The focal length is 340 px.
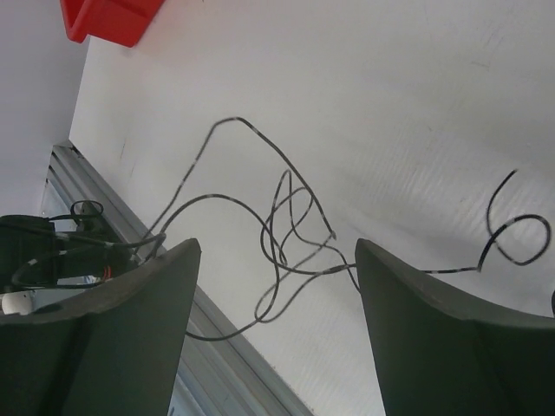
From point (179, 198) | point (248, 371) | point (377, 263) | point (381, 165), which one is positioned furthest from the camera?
point (179, 198)

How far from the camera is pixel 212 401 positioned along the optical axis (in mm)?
337

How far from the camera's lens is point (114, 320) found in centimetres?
7.6

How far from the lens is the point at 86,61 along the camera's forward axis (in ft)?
1.869

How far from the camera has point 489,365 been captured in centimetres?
5.7

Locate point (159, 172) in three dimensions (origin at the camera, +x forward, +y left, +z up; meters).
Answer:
(0.412, 0.146, 0.048)

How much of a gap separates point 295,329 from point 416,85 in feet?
0.662

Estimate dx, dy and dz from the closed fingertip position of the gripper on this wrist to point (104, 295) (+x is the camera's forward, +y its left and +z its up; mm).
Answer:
(-63, 43, -4)

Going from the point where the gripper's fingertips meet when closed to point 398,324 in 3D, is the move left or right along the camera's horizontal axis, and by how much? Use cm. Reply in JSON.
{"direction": "right", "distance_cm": 3.7}

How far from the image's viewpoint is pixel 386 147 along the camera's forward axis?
230 mm

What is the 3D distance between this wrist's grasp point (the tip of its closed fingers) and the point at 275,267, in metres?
0.144

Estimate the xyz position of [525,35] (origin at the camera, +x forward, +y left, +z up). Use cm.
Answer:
(18.2, -13.3, 9.6)

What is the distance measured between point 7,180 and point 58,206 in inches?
4.40

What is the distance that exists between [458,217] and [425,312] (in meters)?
0.141

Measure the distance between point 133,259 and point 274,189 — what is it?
25.0 cm

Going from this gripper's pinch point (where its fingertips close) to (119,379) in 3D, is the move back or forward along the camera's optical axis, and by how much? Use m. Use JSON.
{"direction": "back", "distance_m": 0.071}

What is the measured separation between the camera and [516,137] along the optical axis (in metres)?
0.183

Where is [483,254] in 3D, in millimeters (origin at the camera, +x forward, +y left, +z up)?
(191, -117, -24)

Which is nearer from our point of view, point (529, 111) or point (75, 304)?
point (75, 304)

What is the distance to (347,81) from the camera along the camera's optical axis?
25.0 centimetres

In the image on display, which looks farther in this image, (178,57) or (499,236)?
(178,57)

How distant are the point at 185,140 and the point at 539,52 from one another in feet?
1.035

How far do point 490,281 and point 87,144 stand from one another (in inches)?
23.42

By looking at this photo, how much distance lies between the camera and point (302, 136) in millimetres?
275

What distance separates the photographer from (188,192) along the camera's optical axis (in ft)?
1.220

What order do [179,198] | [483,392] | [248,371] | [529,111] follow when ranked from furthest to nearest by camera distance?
[179,198]
[248,371]
[529,111]
[483,392]

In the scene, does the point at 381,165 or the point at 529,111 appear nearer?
the point at 529,111
